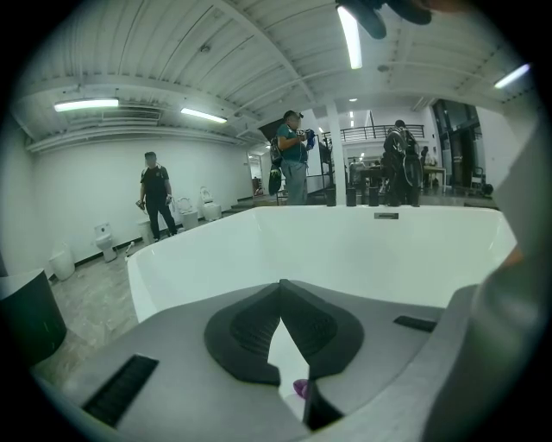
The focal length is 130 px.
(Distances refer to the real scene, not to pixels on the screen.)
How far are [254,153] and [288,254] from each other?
552.2 centimetres

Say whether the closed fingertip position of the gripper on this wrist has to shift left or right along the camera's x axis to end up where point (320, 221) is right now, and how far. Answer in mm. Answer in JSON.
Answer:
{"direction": "right", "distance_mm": 201}

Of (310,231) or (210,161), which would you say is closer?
(310,231)

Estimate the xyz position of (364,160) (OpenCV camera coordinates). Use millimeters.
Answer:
(5475, -3832, 7043)

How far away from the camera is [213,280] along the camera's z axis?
1.622 ft

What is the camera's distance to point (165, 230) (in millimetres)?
2571

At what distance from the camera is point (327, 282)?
63.9cm

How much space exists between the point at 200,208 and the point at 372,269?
4105 millimetres

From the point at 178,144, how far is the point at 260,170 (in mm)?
3351

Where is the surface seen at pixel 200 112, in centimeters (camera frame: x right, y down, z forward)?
(-161.3, -223.1, 201.6)

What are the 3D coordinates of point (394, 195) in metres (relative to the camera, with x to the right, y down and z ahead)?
(0.513, -0.109, 0.462)

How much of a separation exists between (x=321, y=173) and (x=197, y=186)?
11.149 feet

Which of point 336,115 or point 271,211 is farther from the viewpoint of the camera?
point 336,115

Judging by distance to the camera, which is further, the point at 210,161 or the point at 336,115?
the point at 210,161

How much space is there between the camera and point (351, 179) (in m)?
5.000

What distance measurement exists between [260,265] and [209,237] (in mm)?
341

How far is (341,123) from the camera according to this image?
6.286 metres

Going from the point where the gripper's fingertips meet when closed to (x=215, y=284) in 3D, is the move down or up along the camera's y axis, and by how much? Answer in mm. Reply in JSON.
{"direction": "down", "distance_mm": 222}

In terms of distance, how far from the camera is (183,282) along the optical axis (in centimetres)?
39.6

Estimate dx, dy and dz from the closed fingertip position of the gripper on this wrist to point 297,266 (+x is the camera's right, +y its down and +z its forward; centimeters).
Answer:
(10.2, 20.8, 60.2)

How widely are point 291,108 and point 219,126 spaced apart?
2182 millimetres

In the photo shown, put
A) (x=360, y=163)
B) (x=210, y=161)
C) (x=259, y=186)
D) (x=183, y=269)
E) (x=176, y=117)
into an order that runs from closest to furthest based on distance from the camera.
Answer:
(x=183, y=269)
(x=176, y=117)
(x=210, y=161)
(x=360, y=163)
(x=259, y=186)

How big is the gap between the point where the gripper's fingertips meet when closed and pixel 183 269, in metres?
0.492

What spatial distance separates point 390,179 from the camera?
0.472 m

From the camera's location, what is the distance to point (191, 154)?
314.0 centimetres

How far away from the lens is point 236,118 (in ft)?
9.550

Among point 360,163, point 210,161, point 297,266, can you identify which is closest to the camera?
point 297,266
